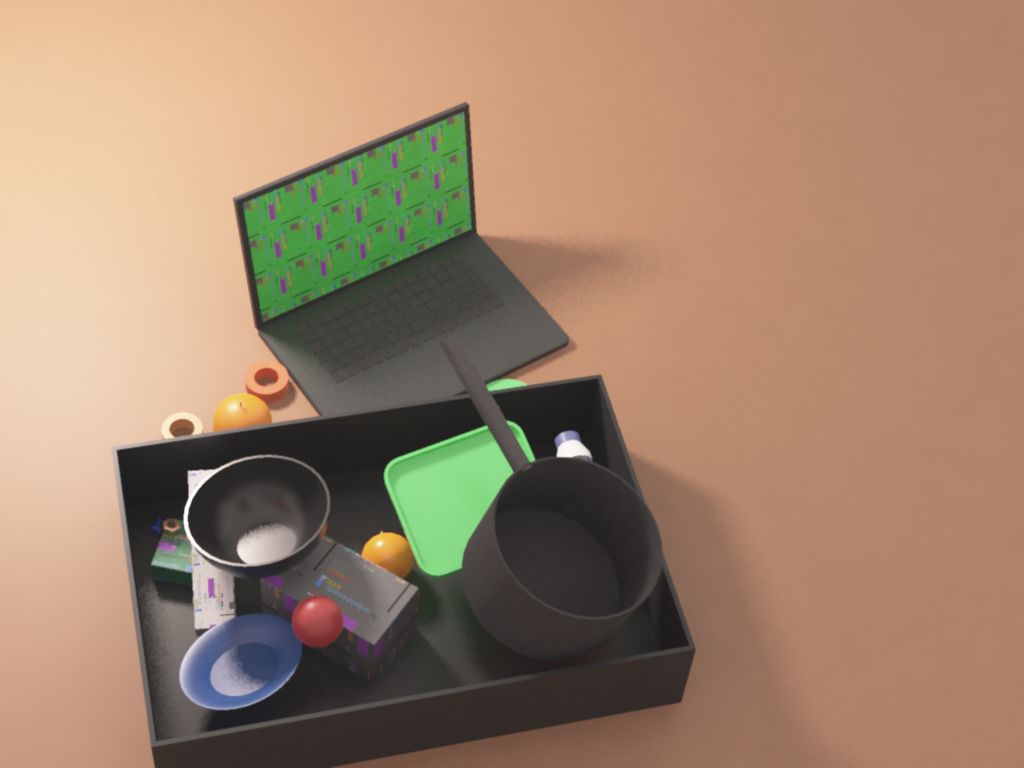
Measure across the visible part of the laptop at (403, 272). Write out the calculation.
Real size ≈ 34.6 cm
Edge pixels: (258, 333), (483, 240)
Apparent size = √((483 − 258)² + (333 − 240)²) = 243 px
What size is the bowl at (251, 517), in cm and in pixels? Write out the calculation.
Real size ≈ 16.3 cm
Edge pixels: (184, 517), (328, 517)
Apparent size = 328 − 184 = 144 px
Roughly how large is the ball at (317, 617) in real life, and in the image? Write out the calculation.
Real size ≈ 5.5 cm
Edge pixels: (317, 596), (317, 646)
Apparent size = 646 − 596 = 50 px
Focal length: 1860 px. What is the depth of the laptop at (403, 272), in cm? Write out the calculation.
Depth = focal length × real size ÷ apparent size = 1860 × 34.6 ÷ 243 = 264.8 cm
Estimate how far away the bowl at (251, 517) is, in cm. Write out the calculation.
Depth = focal length × real size ÷ apparent size = 1860 × 16.3 ÷ 144 = 210.5 cm
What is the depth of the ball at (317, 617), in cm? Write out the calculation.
Depth = focal length × real size ÷ apparent size = 1860 × 5.5 ÷ 50 = 204.6 cm
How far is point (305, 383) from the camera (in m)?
2.401
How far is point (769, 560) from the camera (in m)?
2.289
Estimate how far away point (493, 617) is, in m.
2.039
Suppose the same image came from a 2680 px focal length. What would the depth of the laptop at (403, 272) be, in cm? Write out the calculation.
Depth = focal length × real size ÷ apparent size = 2680 × 34.6 ÷ 243 = 381.6 cm
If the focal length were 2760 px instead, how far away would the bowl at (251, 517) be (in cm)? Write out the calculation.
Depth = focal length × real size ÷ apparent size = 2760 × 16.3 ÷ 144 = 312.4 cm
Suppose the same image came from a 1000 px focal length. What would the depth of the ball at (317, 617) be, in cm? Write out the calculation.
Depth = focal length × real size ÷ apparent size = 1000 × 5.5 ÷ 50 = 110.0 cm
